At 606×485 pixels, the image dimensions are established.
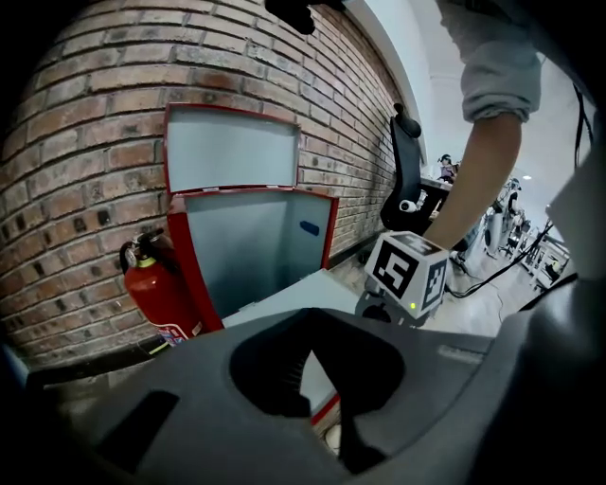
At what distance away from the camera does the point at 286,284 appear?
2.071 ft

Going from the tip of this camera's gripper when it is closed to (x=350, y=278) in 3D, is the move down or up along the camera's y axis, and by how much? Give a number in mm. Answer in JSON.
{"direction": "down", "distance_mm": 183}

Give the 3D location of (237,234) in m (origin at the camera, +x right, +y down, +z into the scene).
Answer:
(-0.194, -0.018, 0.380)

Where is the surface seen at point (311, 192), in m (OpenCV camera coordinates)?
(0.013, -0.130, 0.377)

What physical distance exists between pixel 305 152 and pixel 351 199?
45.0 centimetres

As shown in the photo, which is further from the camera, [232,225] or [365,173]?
[365,173]

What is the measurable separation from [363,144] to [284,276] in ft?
2.653

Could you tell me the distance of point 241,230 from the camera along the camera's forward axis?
386 mm

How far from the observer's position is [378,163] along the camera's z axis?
89.8cm

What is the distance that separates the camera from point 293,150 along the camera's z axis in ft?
1.385

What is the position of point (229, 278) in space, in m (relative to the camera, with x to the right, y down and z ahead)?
(-0.241, 0.121, 0.412)

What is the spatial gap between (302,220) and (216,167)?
0.285 m

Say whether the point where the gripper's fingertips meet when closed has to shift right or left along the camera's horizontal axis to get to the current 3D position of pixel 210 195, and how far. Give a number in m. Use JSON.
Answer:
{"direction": "left", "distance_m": 0.232}

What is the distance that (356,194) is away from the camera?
0.831m

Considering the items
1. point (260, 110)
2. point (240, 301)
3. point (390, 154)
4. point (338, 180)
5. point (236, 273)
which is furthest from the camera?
point (390, 154)

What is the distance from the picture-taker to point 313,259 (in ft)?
1.526

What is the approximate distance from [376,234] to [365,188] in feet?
2.562

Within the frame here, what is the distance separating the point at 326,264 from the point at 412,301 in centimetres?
31.8

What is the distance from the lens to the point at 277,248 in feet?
1.671

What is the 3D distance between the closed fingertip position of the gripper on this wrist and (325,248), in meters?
0.303

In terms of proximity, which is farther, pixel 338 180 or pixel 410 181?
pixel 410 181

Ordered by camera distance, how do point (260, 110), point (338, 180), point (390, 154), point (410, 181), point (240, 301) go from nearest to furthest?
1. point (260, 110)
2. point (240, 301)
3. point (338, 180)
4. point (410, 181)
5. point (390, 154)

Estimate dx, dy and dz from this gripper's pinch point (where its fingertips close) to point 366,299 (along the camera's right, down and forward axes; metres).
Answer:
(0.092, 0.044, 0.106)

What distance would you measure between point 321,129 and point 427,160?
3.524m

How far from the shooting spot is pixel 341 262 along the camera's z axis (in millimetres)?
1016

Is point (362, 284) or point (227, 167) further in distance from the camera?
point (362, 284)

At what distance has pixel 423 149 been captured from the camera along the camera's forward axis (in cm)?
181.0
